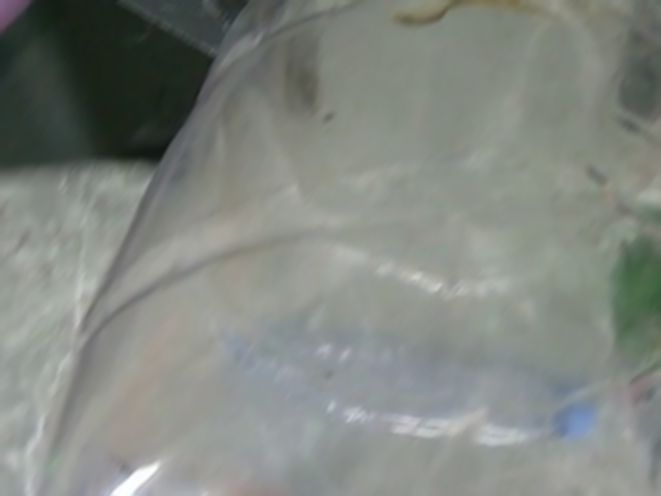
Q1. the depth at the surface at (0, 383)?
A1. The depth is 596 mm.

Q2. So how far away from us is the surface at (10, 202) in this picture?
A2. About 493 mm.

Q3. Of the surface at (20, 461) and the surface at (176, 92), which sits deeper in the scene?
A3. That would be the surface at (20, 461).

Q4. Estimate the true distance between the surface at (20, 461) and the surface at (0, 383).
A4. They're about 84 mm apart.

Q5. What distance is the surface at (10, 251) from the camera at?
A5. 518 mm, roughly.

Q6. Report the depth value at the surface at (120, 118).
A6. 163 mm, roughly.

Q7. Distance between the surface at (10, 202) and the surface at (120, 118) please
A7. Best guess: 362 mm.

